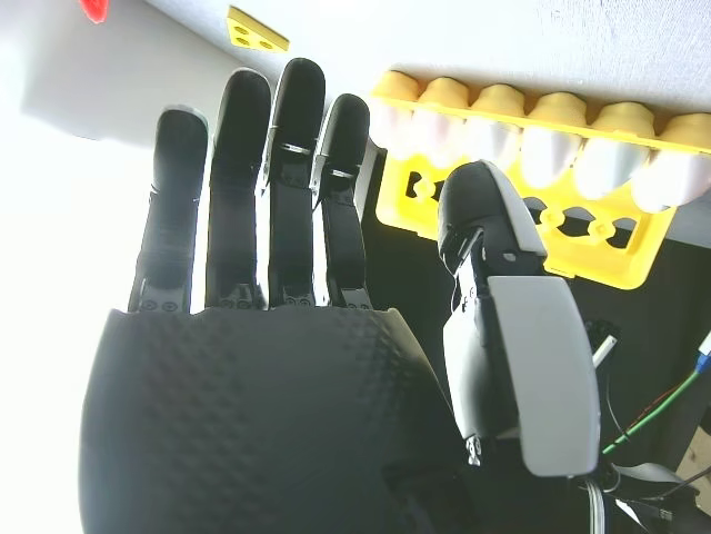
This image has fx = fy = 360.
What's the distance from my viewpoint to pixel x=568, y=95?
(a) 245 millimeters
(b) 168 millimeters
a
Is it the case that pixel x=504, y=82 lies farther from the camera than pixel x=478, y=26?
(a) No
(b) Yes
b
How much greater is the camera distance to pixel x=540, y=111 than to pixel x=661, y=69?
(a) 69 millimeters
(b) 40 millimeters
a
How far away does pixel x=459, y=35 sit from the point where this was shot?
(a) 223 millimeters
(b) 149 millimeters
a
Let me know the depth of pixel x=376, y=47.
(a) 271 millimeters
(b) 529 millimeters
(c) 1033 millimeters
a
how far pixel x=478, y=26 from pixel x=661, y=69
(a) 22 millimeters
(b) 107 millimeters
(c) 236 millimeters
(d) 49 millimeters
b
